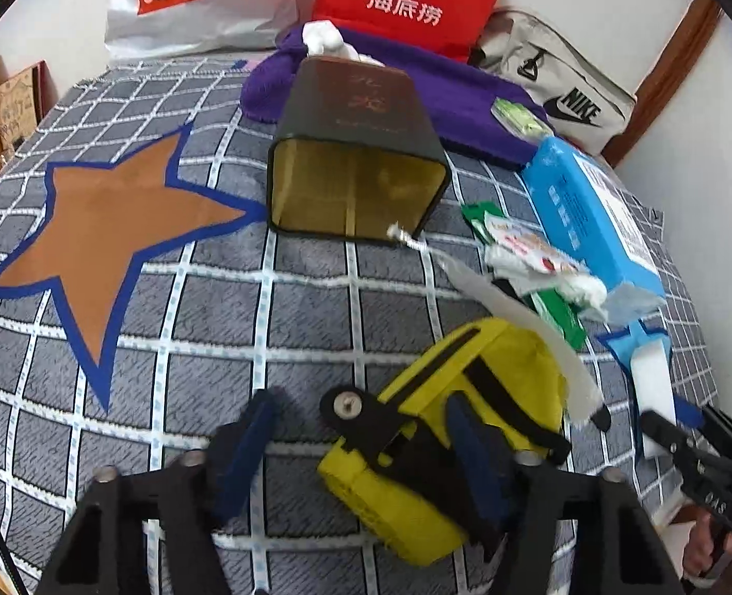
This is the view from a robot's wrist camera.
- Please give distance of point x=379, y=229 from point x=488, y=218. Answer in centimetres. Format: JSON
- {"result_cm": 7.8}
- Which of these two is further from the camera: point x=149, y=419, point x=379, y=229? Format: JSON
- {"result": "point x=379, y=229"}
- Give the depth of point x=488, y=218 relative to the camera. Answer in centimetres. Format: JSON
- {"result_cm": 18.9}
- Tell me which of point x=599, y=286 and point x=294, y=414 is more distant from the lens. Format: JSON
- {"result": "point x=599, y=286"}
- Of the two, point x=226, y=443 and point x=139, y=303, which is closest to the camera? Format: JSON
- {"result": "point x=226, y=443"}
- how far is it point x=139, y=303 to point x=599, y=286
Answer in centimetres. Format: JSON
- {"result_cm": 25.2}
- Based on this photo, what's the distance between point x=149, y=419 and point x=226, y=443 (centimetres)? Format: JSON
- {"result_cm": 5.3}
